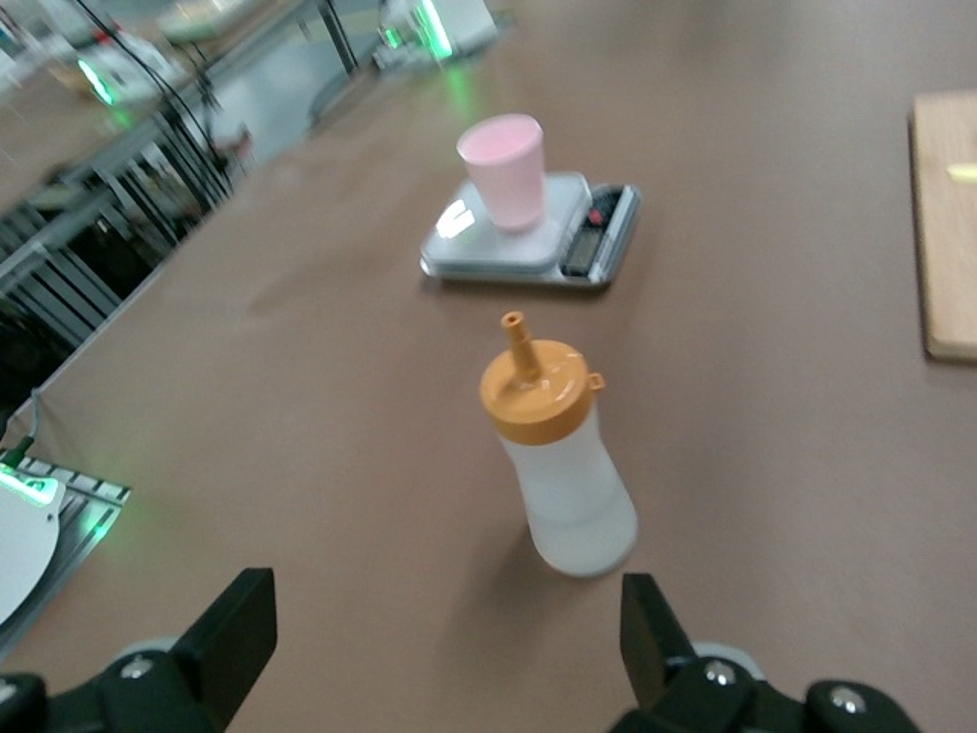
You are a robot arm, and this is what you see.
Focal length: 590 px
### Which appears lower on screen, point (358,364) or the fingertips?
In the photo, the fingertips appear lower than point (358,364).

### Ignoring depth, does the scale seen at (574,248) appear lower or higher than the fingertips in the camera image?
The scale seen at (574,248) is higher in the camera image.

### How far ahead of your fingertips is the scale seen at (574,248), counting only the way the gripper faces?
The scale seen at (574,248) lies ahead of the gripper tips, along the gripper axis, by 0.419 m.

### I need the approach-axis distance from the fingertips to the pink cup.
In the pointing direction, the distance still to close between the jaws and the pink cup is 0.396 m.

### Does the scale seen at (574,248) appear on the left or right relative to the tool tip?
Relative to the gripper, the scale seen at (574,248) is on the right.

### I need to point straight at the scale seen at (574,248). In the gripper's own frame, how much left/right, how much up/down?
To line the gripper up with the scale seen at (574,248) in its own frame, it should move 0.094 m right and 0.128 m up.

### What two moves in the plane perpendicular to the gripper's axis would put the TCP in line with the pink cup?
Aiming the tool tip at the pink cup without moving forward requires 0.021 m right and 0.212 m up.

